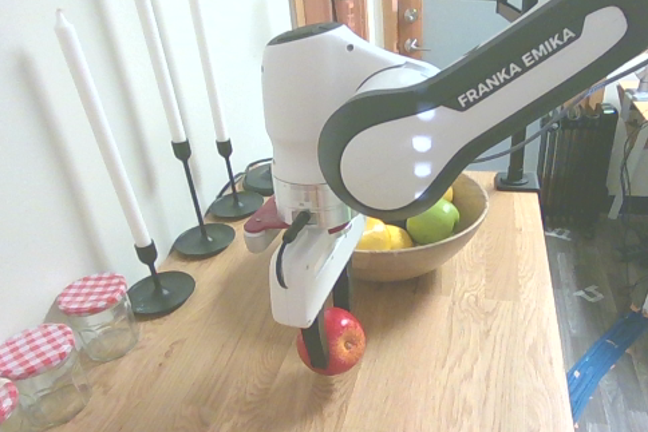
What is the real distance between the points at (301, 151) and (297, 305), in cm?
13.8
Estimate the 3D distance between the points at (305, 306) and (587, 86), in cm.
29.0
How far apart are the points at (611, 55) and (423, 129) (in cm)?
12.5
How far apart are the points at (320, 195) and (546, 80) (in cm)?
22.3
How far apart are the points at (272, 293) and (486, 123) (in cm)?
24.4
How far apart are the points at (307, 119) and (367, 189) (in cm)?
11.2
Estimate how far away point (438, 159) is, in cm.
36.4
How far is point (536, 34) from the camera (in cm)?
33.2
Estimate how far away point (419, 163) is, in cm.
36.3
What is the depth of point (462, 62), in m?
0.352
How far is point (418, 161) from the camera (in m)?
0.362
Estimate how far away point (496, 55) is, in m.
0.339
